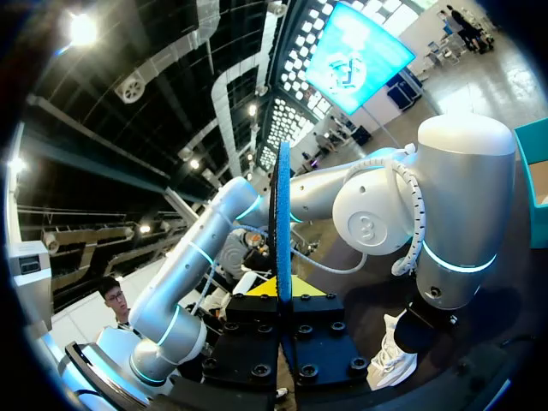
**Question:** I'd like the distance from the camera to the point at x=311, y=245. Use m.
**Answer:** Roughly 3.317m.

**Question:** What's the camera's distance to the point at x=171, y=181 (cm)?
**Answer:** Roughly 590.8cm.

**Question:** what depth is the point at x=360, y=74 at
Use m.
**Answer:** Roughly 1.057m.

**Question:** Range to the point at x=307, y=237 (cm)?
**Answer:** Roughly 384.1cm.

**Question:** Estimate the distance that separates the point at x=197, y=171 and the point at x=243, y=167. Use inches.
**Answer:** Roughly 82.4in.

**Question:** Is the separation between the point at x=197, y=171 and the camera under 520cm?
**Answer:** No.

